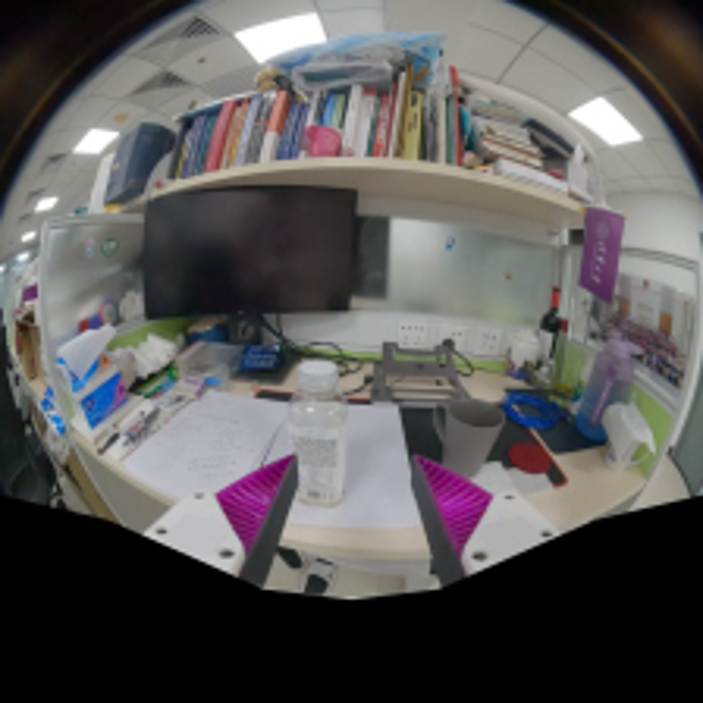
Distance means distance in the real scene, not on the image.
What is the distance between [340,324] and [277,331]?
0.611 feet

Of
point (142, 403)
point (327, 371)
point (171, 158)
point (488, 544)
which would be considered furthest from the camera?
point (171, 158)

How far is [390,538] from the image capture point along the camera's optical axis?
0.269 meters

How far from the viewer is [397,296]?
763mm

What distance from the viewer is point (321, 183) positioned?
1.873 feet

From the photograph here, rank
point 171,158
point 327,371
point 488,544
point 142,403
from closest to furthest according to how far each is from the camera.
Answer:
1. point 488,544
2. point 327,371
3. point 142,403
4. point 171,158

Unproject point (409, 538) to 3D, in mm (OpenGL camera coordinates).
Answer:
(68, -226, -267)

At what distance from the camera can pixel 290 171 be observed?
474mm

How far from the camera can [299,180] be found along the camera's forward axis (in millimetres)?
542

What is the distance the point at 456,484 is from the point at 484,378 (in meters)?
0.701

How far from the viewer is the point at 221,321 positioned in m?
0.769

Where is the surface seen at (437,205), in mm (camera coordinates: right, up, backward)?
(232, 397, -655)

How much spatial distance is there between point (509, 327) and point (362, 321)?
461 mm

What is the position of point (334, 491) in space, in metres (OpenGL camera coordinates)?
(-0.023, -0.170, -0.300)

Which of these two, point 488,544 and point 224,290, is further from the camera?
point 224,290

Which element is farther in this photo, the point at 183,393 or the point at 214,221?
the point at 214,221

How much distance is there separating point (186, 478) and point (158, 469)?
5.9 cm

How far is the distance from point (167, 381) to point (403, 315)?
660 mm

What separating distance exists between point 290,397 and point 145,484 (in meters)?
0.368

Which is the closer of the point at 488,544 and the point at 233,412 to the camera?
the point at 488,544

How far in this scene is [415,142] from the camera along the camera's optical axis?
1.490 feet

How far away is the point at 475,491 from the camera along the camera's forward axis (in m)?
0.099

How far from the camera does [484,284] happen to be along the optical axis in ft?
2.382
